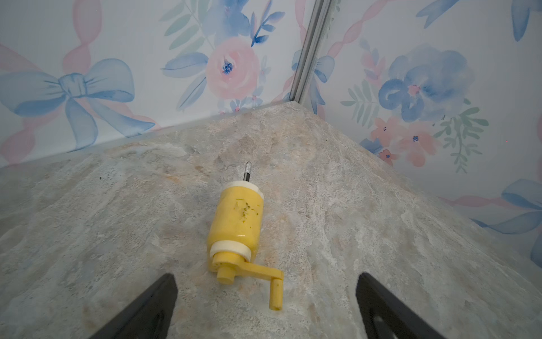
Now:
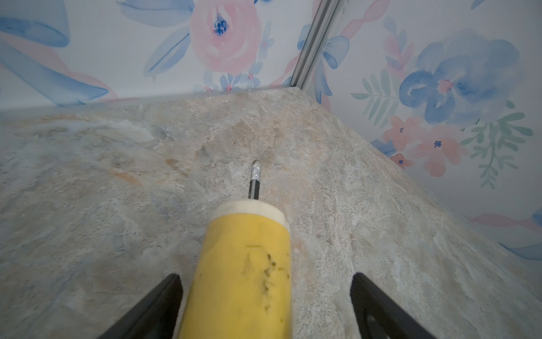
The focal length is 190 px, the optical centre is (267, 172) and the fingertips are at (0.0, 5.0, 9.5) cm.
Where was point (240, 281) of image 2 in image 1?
[232, 211]
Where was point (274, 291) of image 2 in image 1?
[248, 216]
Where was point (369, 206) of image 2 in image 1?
[345, 192]
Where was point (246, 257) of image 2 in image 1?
[235, 203]
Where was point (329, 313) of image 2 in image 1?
[302, 257]
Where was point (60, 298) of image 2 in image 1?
[148, 240]
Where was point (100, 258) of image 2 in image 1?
[164, 222]
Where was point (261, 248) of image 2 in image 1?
[243, 200]
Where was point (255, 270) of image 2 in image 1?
[239, 208]
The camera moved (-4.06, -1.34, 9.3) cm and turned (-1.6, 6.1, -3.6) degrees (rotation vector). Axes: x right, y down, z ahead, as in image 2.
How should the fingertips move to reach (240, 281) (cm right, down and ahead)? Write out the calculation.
Same point in image 1: (232, 211)
Lens distortion: small
Without the rotation = (232, 211) rotated by (1.6, -6.1, 3.6) degrees = (209, 203)
Disparity in y = 203 − 281 = -78 px
Pixels from centre = 203 − 172 = 31 px
Depth = (focal length × move down − pixels from centre × move ahead) ÷ disparity = (190 × (-1.34) − 31 × 9.3) ÷ (-78) = (-254.6 − 288.3) ÷ (-78) = -542.9 ÷ (-78) = 7.0 cm
Right of the camera ≈ -1.0 cm
Down from the camera ≈ 3.8 cm
Offset = (right, down, depth) − fingertips = (-1.0, 3.8, 7.0) − (0.0, 5.0, 9.5) = (-1.0, -1.2, -2.5) cm
Between the fingers? no
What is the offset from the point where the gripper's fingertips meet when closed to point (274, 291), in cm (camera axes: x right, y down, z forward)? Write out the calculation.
Same point in image 1: (248, 216)
Lens distortion: small
Without the rotation = (248, 216) rotated by (1.6, -6.1, 3.6) degrees = (225, 209)
Disparity in y = 209 − 291 = -82 px
Pixels from centre = 209 − 172 = 37 px
Depth = (focal length × move down − pixels from centre × move ahead) ÷ disparity = (190 × (-1.34) − 37 × 9.3) ÷ (-82) = (-254.6 − 344.1) ÷ (-82) = -598.7 ÷ (-82) = 7.3 cm
Right of the camera ≈ 0.3 cm
Down from the camera ≈ 4.3 cm
Offset = (right, down, depth) − fingertips = (0.3, 4.3, 7.3) − (0.0, 5.0, 9.5) = (0.3, -0.7, -2.2) cm
Between the fingers? maybe
